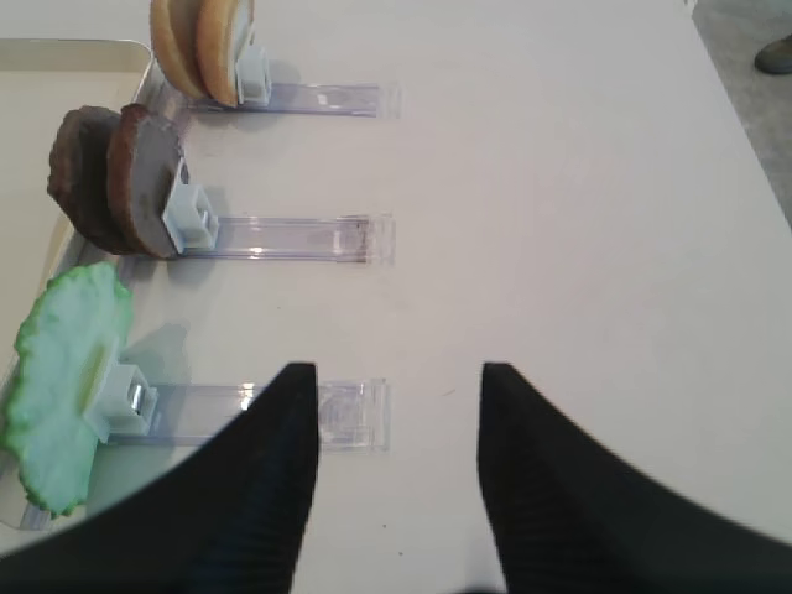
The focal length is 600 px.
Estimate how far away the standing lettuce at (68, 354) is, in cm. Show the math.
Physical size ~ 10.1 cm
Edges: (38, 507), (86, 265)
Size in the image = sqrt((86 - 38)**2 + (507 - 265)**2) = 247 px
Distance from the camera = focal length * physical size / size in the image = 600 * 10.1 / 247 = 24.5 cm
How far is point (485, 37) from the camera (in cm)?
52.4
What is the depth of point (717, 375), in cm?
33.7
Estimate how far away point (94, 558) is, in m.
0.056
